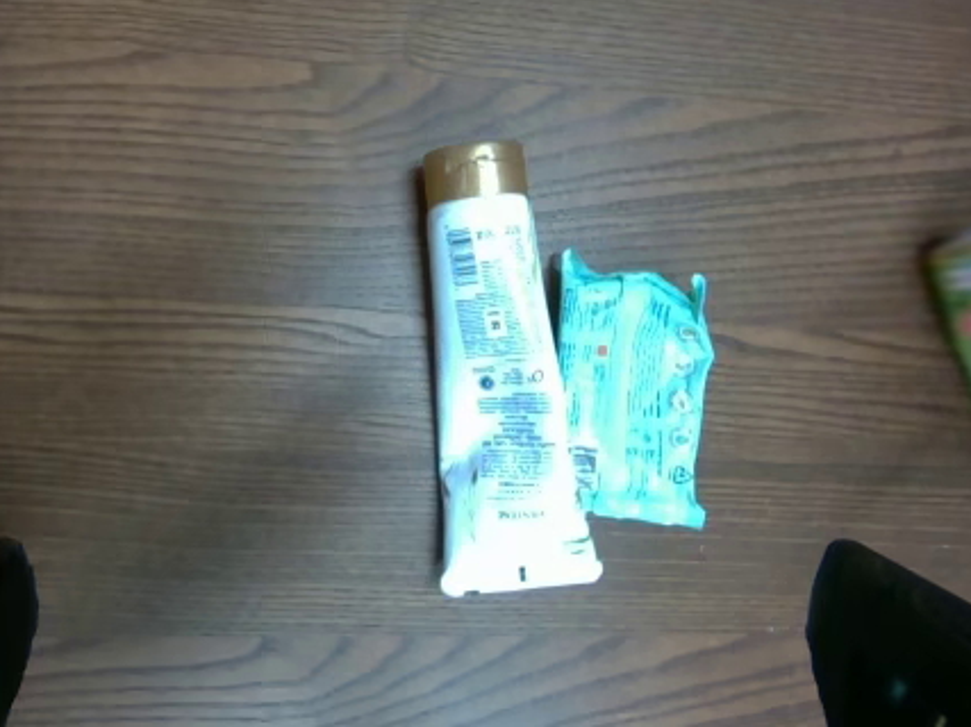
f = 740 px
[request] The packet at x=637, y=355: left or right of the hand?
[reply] Right for the packet at x=637, y=355.
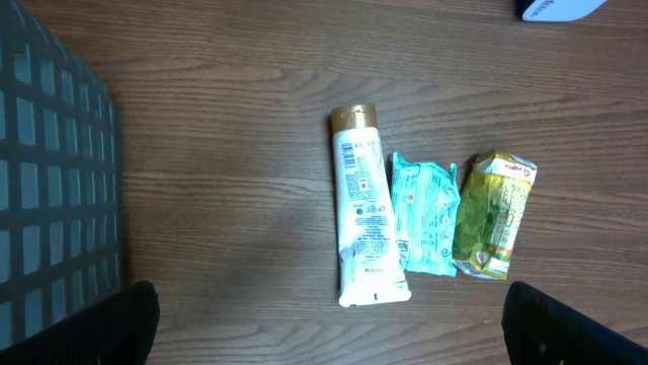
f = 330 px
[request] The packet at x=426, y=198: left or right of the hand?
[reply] Right for the packet at x=426, y=198.
